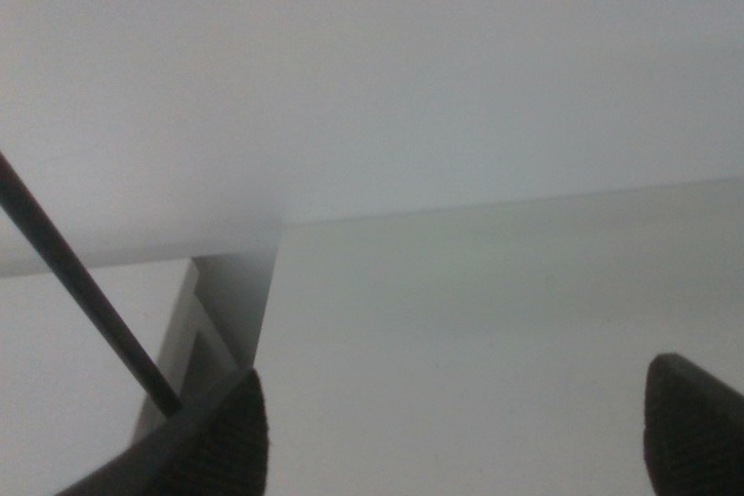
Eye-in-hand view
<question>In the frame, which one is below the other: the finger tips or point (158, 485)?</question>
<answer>point (158, 485)</answer>
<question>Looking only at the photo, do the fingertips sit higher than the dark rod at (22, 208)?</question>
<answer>no</answer>
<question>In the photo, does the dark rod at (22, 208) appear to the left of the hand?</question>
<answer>yes</answer>
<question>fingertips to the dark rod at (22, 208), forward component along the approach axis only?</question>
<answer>27.4 cm</answer>
